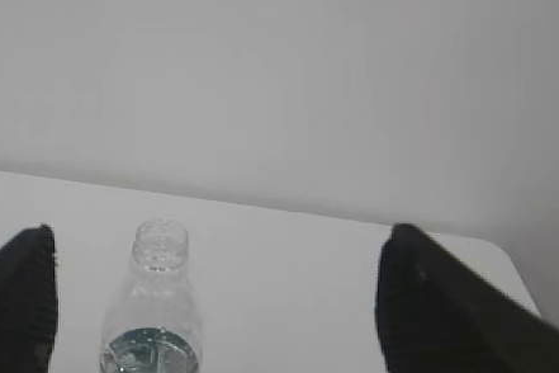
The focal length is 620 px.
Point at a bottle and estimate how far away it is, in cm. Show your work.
Pixel: (150, 355)
Edges: (103, 330), (200, 335)
Apparent size = √((200 − 103)² + (335 − 330)²) = 97 px
True size ≈ 5.4 cm
Depth = focal length × true size / apparent size = 620 × 5.4 / 97 = 34.5 cm
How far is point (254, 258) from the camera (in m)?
0.583
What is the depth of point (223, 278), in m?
0.553
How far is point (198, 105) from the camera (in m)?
0.632
